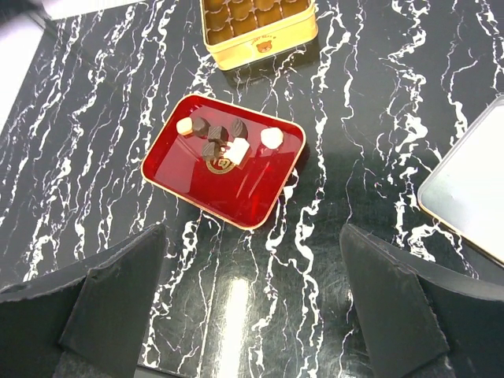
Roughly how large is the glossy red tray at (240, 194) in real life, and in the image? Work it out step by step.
Physical size ≈ 16.7 cm
Opposite edges: (197, 206), (246, 108)
Size in the image = √((246 - 197)² + (206 - 108)²) = 110 px
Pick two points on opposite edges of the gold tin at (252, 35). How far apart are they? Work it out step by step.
Physical size ≈ 18.6 cm
Opposite edges: (203, 35), (316, 35)
Size in the image = 316 - 203 = 113 px
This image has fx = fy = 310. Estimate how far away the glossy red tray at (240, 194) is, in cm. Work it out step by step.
Depth = focal length × physical size / size in the image = 310 × 16.7 / 110 = 47.1 cm
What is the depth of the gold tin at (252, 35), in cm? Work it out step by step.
Depth = focal length × physical size / size in the image = 310 × 18.6 / 113 = 51.0 cm
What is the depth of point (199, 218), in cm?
46.3
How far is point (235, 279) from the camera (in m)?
0.416
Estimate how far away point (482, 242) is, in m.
0.338
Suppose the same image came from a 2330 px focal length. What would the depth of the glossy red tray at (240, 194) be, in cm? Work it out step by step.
Depth = focal length × physical size / size in the image = 2330 × 16.7 / 110 = 353.7 cm
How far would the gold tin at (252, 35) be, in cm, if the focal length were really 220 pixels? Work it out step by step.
Depth = focal length × physical size / size in the image = 220 × 18.6 / 113 = 36.2 cm
